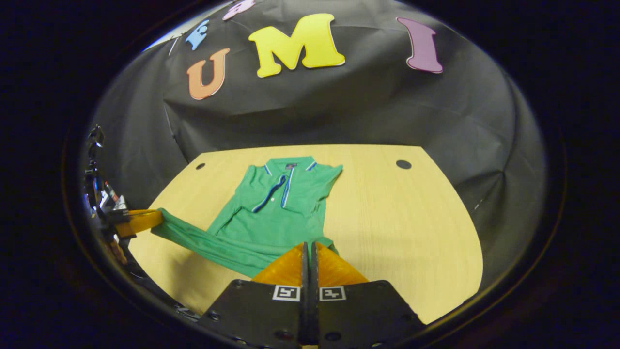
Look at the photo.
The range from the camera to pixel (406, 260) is 8.4in.
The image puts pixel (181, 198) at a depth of 16.6in.
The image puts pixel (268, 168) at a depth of 19.0in.
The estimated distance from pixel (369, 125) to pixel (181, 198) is 30.5in.
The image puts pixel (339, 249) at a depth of 10.3in.
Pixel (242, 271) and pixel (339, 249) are 7.6in apart.
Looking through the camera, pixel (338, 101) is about 19.1in away.
